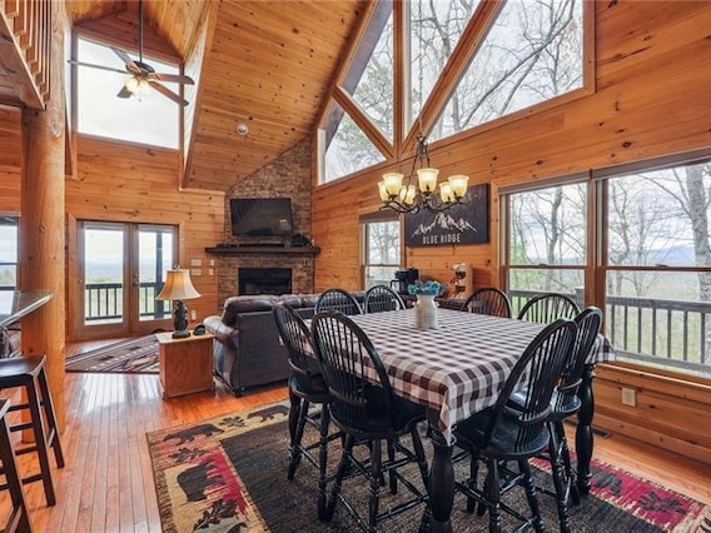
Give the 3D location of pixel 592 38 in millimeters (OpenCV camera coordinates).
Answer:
(2003, -1927, 3020)

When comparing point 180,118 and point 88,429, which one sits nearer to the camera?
point 88,429

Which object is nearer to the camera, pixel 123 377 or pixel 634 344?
pixel 634 344

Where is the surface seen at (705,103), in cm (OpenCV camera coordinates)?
(239, -112, 241)

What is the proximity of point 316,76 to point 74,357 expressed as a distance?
17.9 ft

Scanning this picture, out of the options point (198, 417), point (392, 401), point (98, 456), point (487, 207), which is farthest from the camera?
point (487, 207)

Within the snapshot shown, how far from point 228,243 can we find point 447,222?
14.7 ft

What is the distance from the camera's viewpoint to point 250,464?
2.43m

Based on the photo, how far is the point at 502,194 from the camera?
3.78 m

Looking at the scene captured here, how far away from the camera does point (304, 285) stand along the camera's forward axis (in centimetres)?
731

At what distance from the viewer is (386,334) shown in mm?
2144

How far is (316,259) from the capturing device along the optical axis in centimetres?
733

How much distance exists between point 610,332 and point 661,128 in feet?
5.33

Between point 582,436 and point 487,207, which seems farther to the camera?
point 487,207

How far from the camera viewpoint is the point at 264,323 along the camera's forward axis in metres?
3.63

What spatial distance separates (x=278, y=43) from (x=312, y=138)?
6.38ft

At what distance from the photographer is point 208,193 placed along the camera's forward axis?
23.3ft

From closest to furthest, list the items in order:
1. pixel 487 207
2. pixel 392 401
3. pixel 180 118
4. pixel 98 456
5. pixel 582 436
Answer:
pixel 392 401 → pixel 582 436 → pixel 98 456 → pixel 487 207 → pixel 180 118

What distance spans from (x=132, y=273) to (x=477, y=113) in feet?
19.8

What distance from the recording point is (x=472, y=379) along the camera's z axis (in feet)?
4.74

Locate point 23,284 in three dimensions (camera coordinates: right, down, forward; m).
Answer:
(-2.35, 0.13, 2.74)

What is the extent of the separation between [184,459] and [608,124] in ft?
13.3

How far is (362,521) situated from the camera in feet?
5.87
